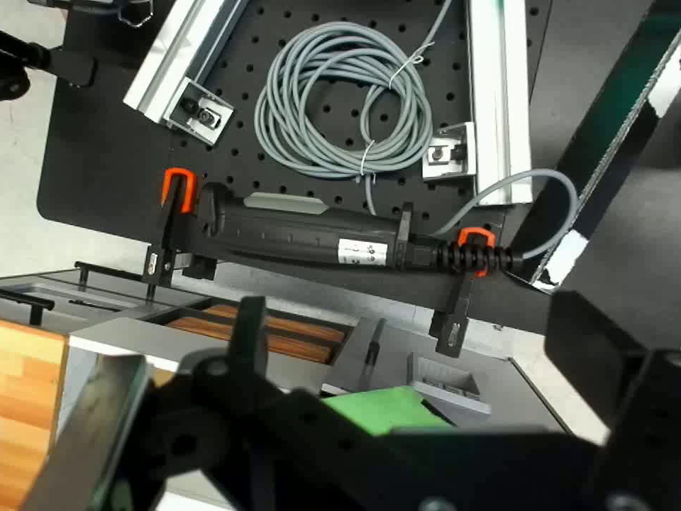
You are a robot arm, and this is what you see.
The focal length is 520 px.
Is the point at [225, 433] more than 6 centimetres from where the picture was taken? Yep
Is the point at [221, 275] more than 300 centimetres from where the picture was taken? Nope
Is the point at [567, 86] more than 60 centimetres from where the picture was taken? Nope
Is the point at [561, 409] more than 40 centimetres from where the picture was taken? Yep
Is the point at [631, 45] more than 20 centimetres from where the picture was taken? Yep
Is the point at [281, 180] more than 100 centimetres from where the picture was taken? Nope
